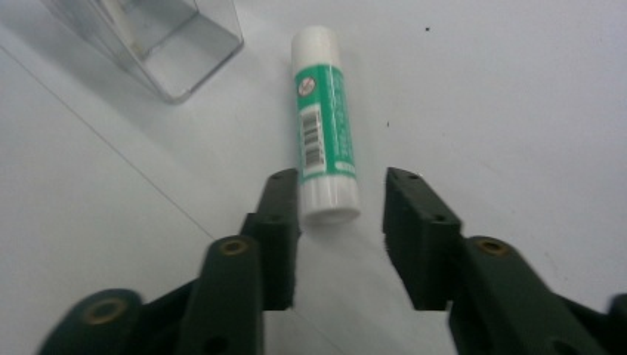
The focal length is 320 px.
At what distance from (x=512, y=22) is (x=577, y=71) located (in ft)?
0.151

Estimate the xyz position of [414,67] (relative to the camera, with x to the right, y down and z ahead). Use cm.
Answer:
(5.8, -6.3, 18.1)

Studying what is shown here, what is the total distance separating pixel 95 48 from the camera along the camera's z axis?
0.194 meters

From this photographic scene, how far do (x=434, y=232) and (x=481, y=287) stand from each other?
15 mm

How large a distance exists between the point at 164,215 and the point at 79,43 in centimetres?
13.1

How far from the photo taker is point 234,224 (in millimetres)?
150

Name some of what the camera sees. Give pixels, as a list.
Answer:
- clear plastic organizer [158, 45]

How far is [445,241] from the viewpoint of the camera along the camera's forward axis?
7.3cm

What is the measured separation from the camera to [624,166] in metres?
0.155

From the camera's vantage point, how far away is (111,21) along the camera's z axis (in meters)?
0.172

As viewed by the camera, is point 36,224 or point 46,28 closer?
point 36,224

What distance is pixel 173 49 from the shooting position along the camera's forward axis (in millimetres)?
191

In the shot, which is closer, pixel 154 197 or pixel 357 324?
pixel 357 324

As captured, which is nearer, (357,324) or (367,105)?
(357,324)

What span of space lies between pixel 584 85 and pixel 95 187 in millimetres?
263

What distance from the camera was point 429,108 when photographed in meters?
0.170

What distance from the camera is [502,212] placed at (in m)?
0.148

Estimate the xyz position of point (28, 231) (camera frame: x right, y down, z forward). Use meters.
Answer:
(-0.135, 0.025, 0.151)
